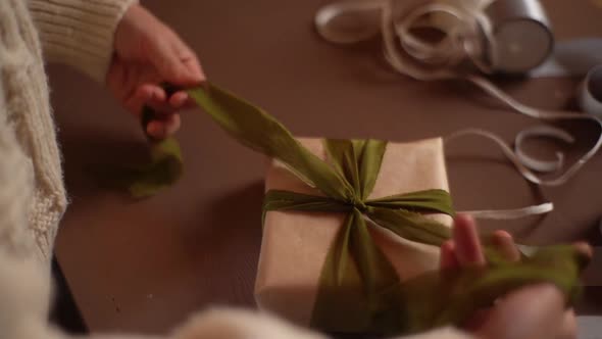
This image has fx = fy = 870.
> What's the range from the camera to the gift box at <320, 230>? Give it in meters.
0.685 meters.
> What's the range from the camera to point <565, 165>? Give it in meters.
0.790 meters.
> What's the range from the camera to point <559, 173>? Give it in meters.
0.786 meters.
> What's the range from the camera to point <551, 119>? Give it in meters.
0.822 meters.
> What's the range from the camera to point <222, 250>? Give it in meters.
0.741 meters.
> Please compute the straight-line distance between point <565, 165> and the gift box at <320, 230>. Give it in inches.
10.0 inches.
